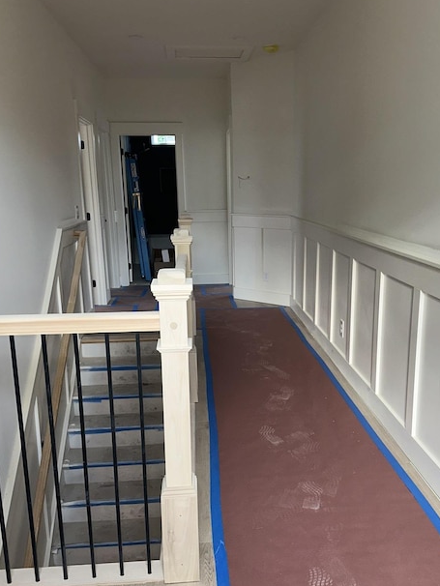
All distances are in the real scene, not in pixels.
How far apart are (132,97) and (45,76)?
3211 mm

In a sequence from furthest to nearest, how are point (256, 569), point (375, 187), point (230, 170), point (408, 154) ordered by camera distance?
point (230, 170), point (375, 187), point (408, 154), point (256, 569)

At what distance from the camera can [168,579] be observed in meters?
1.90

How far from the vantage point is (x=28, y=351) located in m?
3.65

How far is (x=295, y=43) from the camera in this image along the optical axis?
5.55m

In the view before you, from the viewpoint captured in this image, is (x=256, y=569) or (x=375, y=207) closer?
(x=256, y=569)

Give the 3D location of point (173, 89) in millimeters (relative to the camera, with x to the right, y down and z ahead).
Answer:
(-615, -2737, 7419)

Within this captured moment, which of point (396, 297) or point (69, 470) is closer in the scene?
point (396, 297)

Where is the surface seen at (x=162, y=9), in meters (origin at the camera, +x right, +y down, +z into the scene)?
(-0.45, -2.25, 4.42)

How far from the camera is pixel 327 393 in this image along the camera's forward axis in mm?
3666

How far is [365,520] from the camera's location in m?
2.26

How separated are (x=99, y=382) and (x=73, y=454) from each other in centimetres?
68

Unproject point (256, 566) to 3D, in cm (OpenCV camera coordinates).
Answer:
(14, 106, 201)

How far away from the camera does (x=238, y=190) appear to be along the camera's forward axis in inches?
257

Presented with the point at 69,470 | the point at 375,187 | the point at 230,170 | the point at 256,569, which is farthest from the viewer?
the point at 230,170

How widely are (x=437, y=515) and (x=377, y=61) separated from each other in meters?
2.55

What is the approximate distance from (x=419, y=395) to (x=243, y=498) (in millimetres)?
1006

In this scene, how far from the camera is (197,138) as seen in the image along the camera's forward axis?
7540 millimetres

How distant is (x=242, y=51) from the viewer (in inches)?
227

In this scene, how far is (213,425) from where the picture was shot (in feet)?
10.6

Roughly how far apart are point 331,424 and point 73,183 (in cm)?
339

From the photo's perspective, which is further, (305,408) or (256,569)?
(305,408)

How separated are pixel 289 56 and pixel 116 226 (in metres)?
3.17
